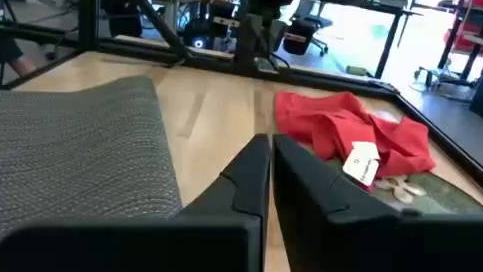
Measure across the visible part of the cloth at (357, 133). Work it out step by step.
Actual size ≈ 24.9 cm
Edge pixels: (275, 107), (429, 156)
Size in the image = √((429 − 275)² + (156 − 107)²) = 162 px
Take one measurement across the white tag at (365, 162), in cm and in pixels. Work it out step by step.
Actual size ≈ 3.6 cm
Edge pixels: (349, 156), (377, 167)
Size in the image = √((377 − 349)² + (167 − 156)²) = 30 px
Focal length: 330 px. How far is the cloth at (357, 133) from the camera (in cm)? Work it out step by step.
Distance = focal length × actual size ÷ size in the image = 330 × 24.9 ÷ 162 = 50.7 cm
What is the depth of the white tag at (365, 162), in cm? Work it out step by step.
Distance = focal length × actual size ÷ size in the image = 330 × 3.6 ÷ 30 = 39.6 cm
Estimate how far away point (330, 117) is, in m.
0.470
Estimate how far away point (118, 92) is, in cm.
49.1
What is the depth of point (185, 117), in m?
0.517
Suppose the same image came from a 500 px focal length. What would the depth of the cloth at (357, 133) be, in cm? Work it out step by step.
Distance = focal length × actual size ÷ size in the image = 500 × 24.9 ÷ 162 = 76.9 cm
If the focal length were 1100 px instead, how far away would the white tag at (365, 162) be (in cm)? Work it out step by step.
Distance = focal length × actual size ÷ size in the image = 1100 × 3.6 ÷ 30 = 132.0 cm
